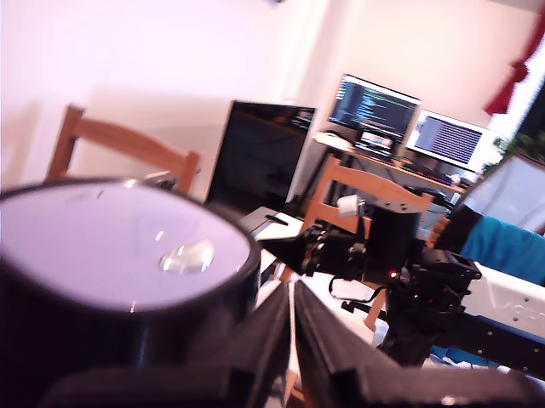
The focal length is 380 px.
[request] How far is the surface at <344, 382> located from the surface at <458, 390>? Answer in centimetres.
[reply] Roughly 1.8 cm in a straight line.
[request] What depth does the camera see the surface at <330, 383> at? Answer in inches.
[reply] It's roughly 2.9 in from the lens.
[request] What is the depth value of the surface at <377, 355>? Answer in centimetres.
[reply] It's roughly 8.2 cm from the lens.
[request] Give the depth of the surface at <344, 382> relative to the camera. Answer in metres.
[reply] Roughly 0.064 m from the viewpoint.
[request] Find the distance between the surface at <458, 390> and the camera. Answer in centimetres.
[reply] I'd say 5.2 cm.
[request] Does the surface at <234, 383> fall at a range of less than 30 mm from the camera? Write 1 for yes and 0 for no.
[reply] 0
